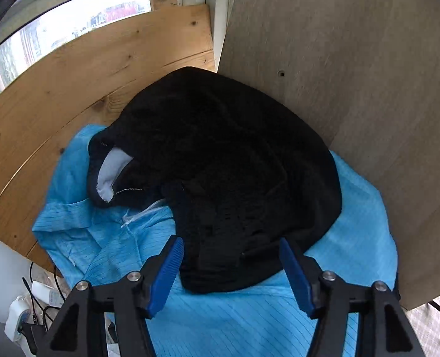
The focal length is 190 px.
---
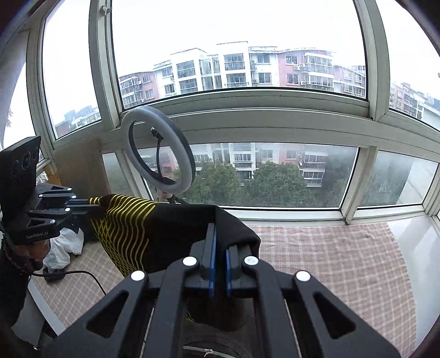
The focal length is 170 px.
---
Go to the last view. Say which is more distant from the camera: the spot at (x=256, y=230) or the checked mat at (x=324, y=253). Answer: The spot at (x=256, y=230)
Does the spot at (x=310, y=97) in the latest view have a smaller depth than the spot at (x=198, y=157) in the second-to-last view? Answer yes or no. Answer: No
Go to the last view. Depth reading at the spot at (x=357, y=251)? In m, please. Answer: Around 0.408 m
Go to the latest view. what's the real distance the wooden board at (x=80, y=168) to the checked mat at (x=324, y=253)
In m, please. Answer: Around 1.032 m
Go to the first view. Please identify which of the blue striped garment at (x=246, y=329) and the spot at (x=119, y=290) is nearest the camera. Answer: The spot at (x=119, y=290)
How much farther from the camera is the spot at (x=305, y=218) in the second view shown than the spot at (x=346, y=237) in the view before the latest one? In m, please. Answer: 0.451 m
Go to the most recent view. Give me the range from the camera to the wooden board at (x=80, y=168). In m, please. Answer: Around 0.565 m
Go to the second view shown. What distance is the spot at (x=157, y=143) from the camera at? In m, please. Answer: Around 0.435 m
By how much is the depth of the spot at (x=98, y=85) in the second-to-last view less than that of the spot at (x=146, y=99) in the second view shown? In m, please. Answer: 0.327 m
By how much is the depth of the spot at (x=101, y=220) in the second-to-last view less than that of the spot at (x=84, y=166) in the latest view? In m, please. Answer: 0.340 m
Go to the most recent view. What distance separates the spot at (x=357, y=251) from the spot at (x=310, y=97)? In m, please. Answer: Around 0.531 m
